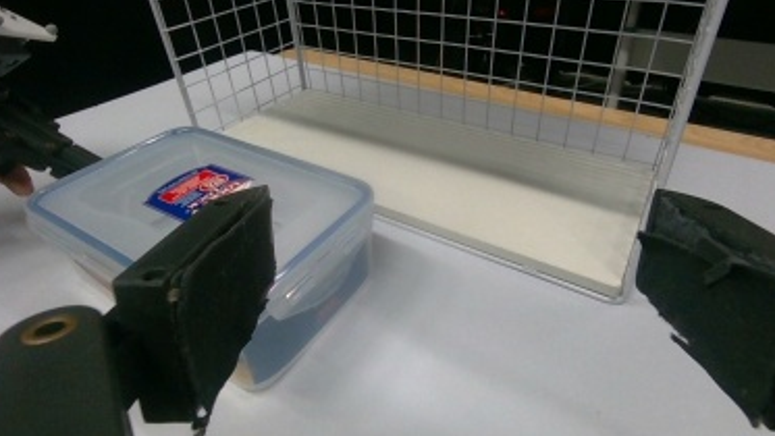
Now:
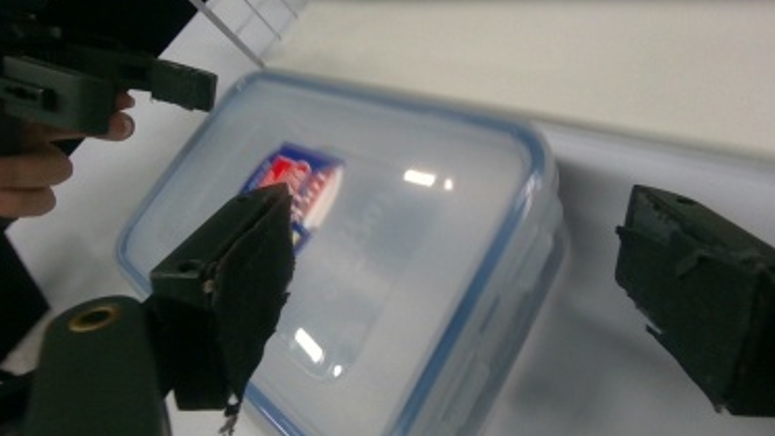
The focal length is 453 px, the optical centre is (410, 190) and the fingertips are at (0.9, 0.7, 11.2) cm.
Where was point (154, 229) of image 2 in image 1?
[76, 193]
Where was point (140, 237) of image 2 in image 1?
[60, 196]
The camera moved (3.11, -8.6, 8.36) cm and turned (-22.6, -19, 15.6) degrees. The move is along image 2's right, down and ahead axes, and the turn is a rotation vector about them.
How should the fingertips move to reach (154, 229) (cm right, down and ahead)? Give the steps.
In image 1: (76, 193)
Lens distortion: small
With the camera's turn undone = (76, 193) rotated by (22.6, 19, -15.6) degrees = (248, 84)
Parallax in y = 84 - 229 = -145 px
Pixels from centre = 84 - 190 = -106 px
Depth = (focal length * move down - pixels from centre * move ahead) / parallax = (453 * (-8.6) - (-106) * 8.36) / (-145) = (-3895.8 - (-886.16)) / (-145) = -3009.64 / (-145) = 20.8 cm
Right of the camera = (x - centre x) * depth / focal length = (154 - 410) * 20.8 / 453 = -11.8 cm
Down from the camera = (y - centre y) * depth / focal length = (229 - 190) * 20.8 / 453 = 1.8 cm
Offset = (right, down, depth) - fingertips = (-11.8, 1.8, 20.8) - (0.9, 0.7, 11.2) = (-12.7, 1.1, 9.6) cm
Between the fingers? no
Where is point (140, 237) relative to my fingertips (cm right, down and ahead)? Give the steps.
In image 1: (60, 196)
Lens distortion: small
With the camera's turn undone = (60, 196) rotated by (22.6, 19, -15.6) degrees = (238, 90)
Parallax in y = 90 - 237 = -147 px
Pixels from centre = 90 - 190 = -100 px
Depth = (focal length * move down - pixels from centre * move ahead) / parallax = (453 * (-8.6) - (-100) * 8.36) / (-147) = (-3895.8 - (-836)) / (-147) = -3059.8 / (-147) = 20.8 cm
Right of the camera = (x - centre x) * depth / focal length = (140 - 410) * 20.8 / 453 = -12.4 cm
Down from the camera = (y - centre y) * depth / focal length = (237 - 190) * 20.8 / 453 = 2.2 cm
Offset = (right, down, depth) - fingertips = (-12.4, 2.2, 20.8) - (0.9, 0.7, 11.2) = (-13.3, 1.5, 9.6) cm
Between the fingers? no
